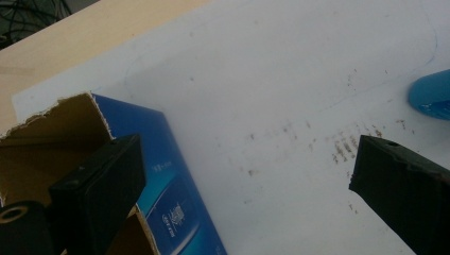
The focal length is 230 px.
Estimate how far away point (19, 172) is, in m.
0.20
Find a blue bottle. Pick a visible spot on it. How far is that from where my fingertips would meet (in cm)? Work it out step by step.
Where the fingertips would meet: pixel (246, 141), depth ≈ 11.2 cm
Blue bottle: pixel (429, 98), depth ≈ 26.8 cm
Forward = object depth - fingertip depth = 26.8 - 11.2 = 15.6 cm
Right of the fingertips ≈ 23.1 cm
Down from the fingertips ≈ -4.1 cm
Total distance = sqrt(forward^2 + right^2 + down^2) = sqrt(15.6^2 + 23.1^2 + (-4.1)^2) = 28.2 cm
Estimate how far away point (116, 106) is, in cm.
20.3
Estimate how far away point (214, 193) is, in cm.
32.4
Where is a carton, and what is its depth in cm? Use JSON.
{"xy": [168, 227], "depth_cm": 19.7}
